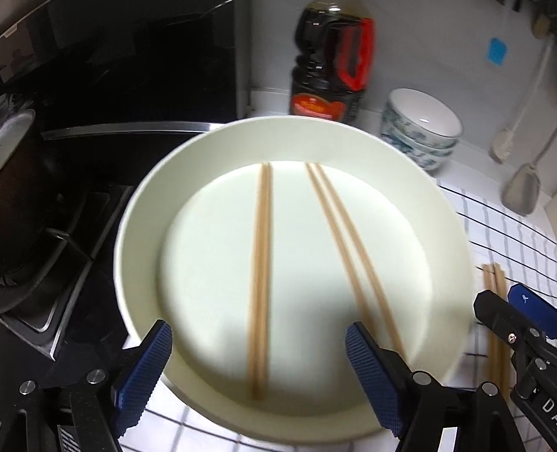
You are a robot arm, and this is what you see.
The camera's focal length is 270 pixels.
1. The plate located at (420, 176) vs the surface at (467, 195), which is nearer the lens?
the plate located at (420, 176)
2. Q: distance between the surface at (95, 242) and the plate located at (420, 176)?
~0.36 metres
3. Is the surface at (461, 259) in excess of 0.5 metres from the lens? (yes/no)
no
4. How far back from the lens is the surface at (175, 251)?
~0.23 metres
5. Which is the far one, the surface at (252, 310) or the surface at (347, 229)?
the surface at (347, 229)
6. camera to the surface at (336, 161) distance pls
~0.30 metres
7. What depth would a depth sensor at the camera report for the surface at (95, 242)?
~0.25 metres
